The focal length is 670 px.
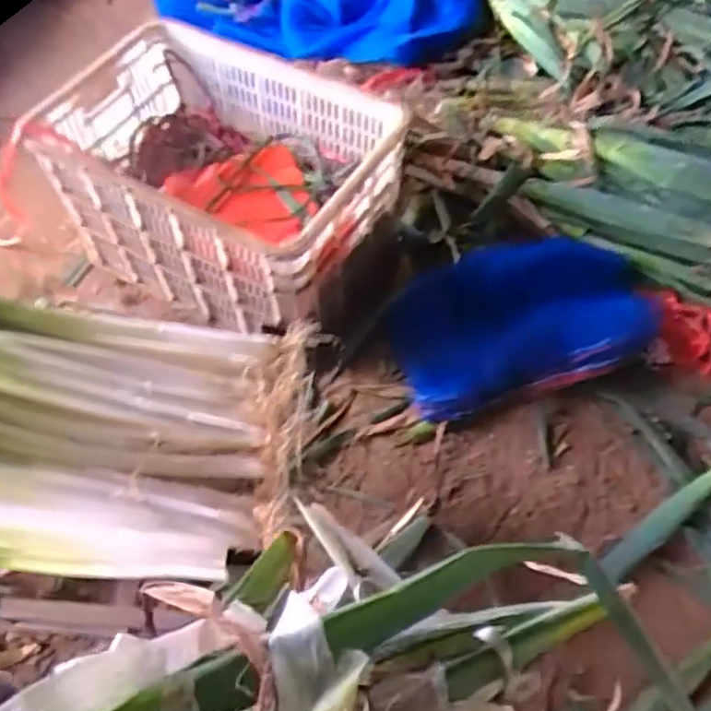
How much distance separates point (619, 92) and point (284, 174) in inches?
26.24

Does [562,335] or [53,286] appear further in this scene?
[53,286]

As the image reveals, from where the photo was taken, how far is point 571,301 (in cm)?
119.3

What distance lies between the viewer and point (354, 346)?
1189 millimetres

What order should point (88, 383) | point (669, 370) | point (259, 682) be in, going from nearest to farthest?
1. point (259, 682)
2. point (88, 383)
3. point (669, 370)

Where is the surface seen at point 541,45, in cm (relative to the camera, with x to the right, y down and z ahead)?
(38.3, -63.6, 138.3)

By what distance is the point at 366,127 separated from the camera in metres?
1.10

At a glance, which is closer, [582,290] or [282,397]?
[282,397]

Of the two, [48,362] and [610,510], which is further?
[610,510]

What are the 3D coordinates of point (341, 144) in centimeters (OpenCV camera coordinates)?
(-2.4, -37.0, 118.5)

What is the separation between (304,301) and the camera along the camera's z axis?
1.01 meters

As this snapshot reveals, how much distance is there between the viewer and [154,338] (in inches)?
30.13

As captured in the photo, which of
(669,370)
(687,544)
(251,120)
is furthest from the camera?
(251,120)

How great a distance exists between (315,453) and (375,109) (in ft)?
1.79

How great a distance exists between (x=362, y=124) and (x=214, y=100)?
33.9cm

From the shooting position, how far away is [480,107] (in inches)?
50.01

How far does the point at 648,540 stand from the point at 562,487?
0.14 metres

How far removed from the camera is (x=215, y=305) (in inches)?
44.95

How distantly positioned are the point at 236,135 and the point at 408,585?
1055 mm

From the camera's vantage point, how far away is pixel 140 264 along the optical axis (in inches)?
46.79

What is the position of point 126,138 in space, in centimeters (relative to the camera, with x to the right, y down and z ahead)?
(-41.2, -39.0, 122.6)

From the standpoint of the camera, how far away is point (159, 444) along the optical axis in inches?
27.56

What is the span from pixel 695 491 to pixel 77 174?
104.5cm
